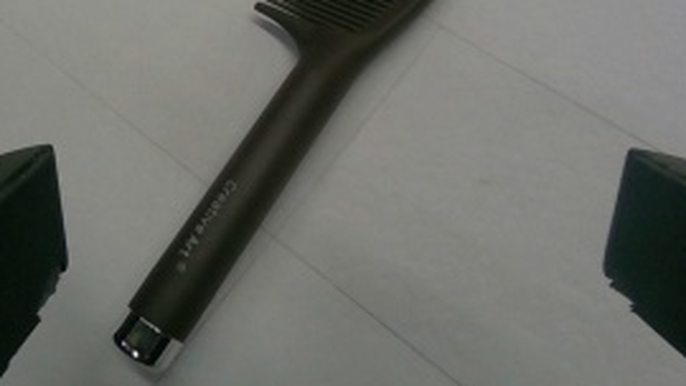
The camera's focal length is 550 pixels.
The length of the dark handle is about 0.10 meters.
